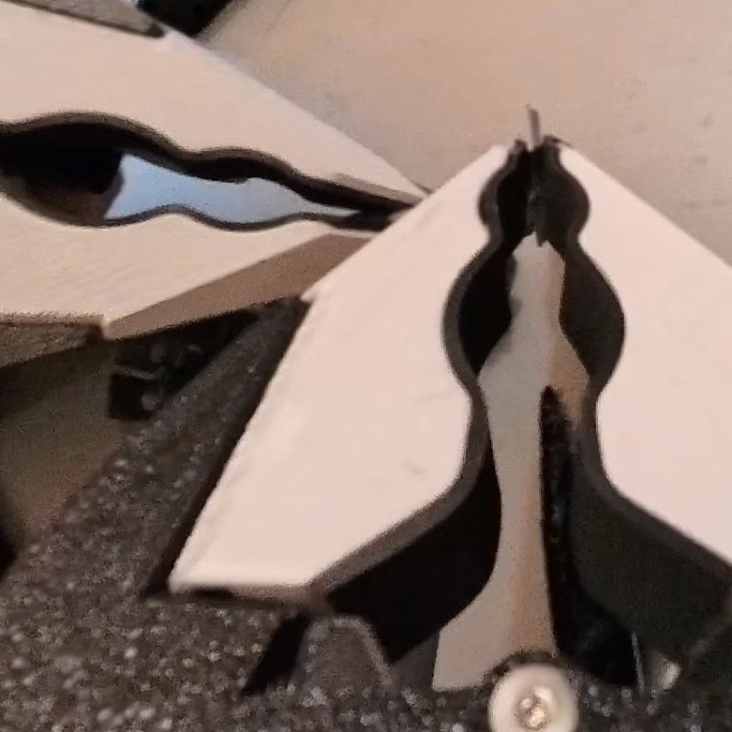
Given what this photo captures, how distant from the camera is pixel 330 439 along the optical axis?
0.268 ft

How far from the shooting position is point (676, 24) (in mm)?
167

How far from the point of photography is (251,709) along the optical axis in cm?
6.0

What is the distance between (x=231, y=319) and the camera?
0.719ft

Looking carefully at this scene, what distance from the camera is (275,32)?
271mm
